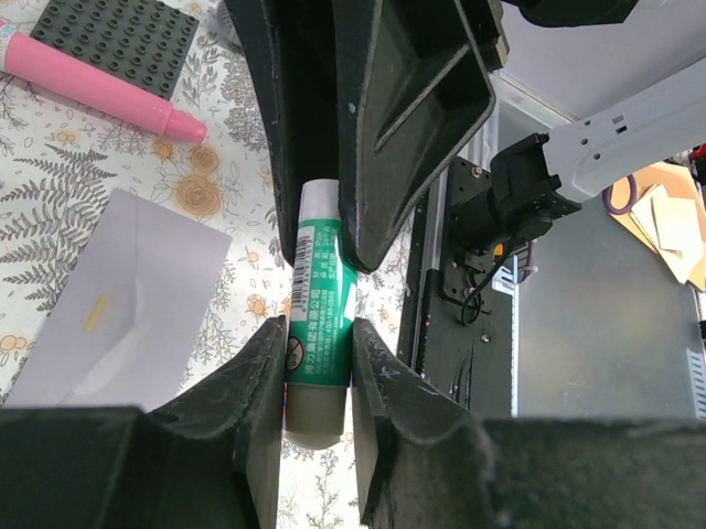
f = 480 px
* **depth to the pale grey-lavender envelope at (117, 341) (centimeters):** 37.4
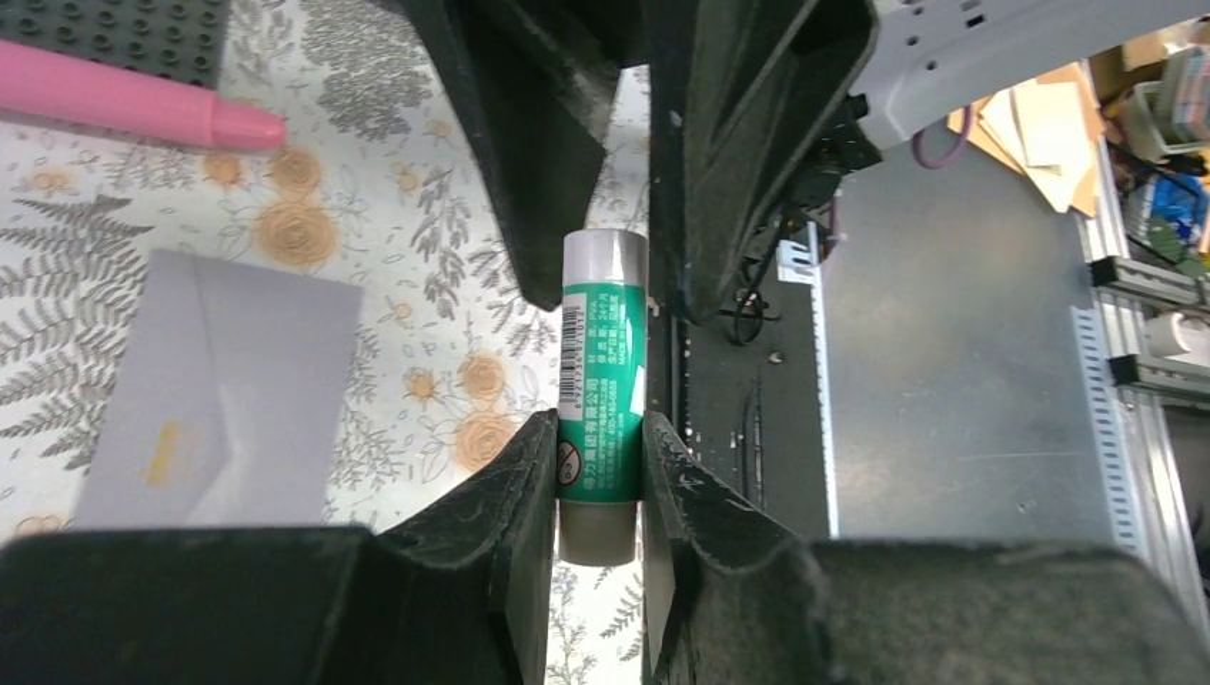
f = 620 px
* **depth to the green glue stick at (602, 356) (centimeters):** 13.3
